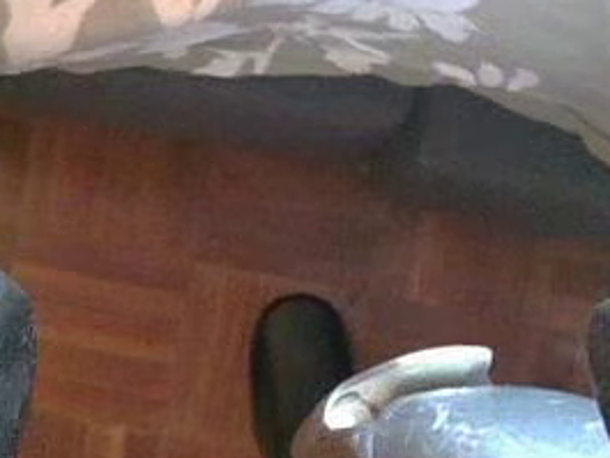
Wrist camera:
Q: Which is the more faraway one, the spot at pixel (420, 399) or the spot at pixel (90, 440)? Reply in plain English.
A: That would be the spot at pixel (90, 440).
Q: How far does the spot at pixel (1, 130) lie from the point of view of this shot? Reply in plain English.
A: Estimated at 68 cm.
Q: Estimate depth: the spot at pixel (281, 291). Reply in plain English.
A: Depth: 70 cm.
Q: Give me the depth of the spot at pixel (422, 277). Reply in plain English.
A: That's 70 cm.
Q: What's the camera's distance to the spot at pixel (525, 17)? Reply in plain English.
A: Roughly 30 cm.
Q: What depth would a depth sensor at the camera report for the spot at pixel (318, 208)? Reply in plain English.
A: Roughly 70 cm from the viewpoint.
